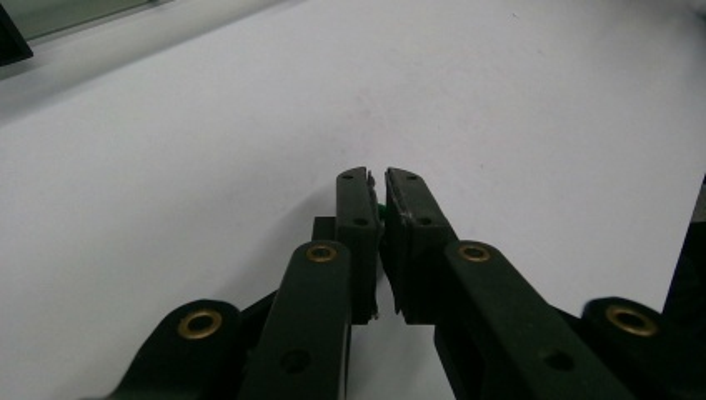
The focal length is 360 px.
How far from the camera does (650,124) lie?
181 mm

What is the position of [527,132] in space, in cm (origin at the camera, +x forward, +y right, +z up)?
(15.3, 7.5, 2.9)

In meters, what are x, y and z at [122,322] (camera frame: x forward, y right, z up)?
(0.084, -0.054, -0.029)

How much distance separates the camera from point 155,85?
4.59 inches

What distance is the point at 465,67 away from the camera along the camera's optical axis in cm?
16.4

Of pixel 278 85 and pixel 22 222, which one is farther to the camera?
pixel 278 85

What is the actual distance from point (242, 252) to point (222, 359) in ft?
0.156

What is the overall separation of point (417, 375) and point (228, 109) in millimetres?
99

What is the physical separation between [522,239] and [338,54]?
3.93 inches

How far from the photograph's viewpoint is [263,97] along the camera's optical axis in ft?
0.413

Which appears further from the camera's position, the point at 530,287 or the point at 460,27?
the point at 460,27

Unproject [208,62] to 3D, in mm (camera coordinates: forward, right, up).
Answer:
(127, -50, 48)

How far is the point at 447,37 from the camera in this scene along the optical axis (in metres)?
0.171

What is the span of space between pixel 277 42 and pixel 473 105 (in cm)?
8.5

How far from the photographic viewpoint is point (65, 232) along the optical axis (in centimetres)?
8.9

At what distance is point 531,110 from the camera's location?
16.1cm

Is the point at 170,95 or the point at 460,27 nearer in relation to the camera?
the point at 170,95

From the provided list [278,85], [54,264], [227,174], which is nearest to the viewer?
[54,264]

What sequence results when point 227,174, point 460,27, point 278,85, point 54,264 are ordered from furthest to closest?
1. point 460,27
2. point 278,85
3. point 227,174
4. point 54,264

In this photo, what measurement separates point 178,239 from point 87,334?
1.12 inches

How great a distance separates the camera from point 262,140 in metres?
0.117

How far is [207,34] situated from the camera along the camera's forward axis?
0.437ft

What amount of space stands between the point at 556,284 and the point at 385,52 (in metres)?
0.112
